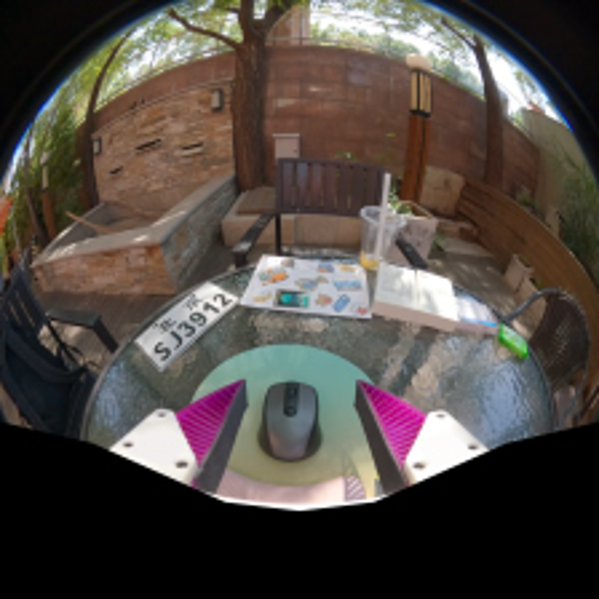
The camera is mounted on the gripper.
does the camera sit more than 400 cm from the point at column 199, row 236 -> No.
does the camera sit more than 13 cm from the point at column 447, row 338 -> Yes.
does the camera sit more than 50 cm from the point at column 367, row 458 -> No.
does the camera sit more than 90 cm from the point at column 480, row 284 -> Yes.
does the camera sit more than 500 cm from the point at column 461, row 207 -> No.
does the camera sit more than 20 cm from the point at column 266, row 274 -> Yes.
